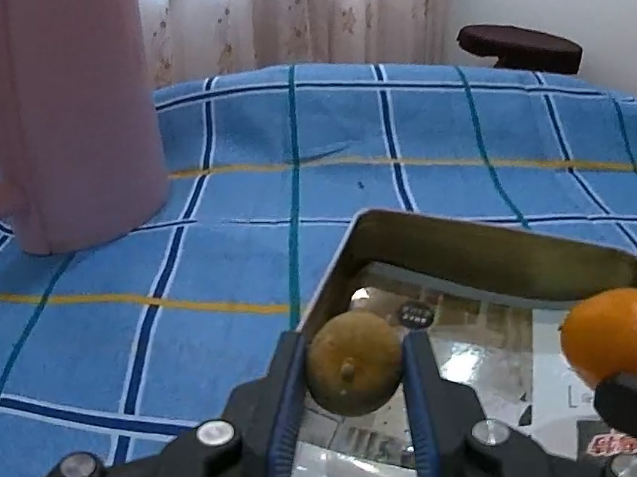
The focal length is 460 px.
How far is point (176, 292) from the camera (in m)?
0.240
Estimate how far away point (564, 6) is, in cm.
209.1
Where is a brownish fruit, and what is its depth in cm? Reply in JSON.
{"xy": [352, 369], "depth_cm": 10.6}
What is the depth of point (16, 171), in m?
0.234
